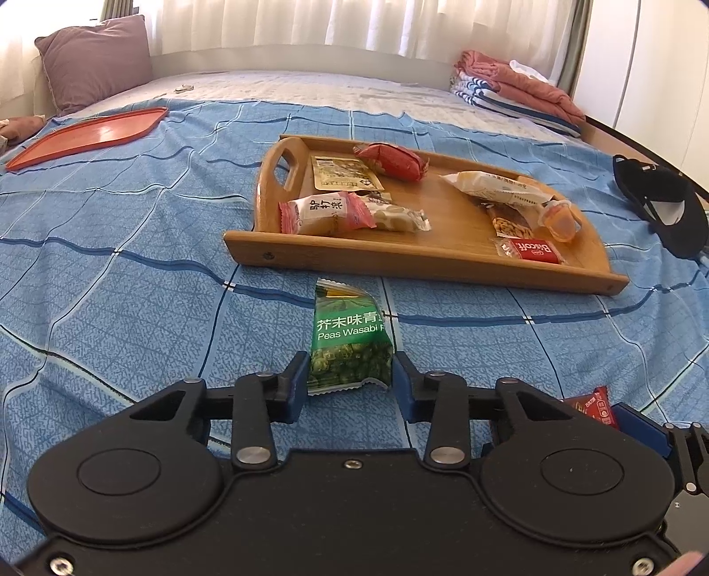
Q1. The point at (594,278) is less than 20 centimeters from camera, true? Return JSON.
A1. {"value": false}

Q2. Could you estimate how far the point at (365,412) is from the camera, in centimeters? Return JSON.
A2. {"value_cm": 15.2}

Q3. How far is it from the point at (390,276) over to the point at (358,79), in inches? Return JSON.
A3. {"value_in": 53.1}

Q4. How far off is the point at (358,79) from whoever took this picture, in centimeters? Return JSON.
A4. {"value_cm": 126.7}

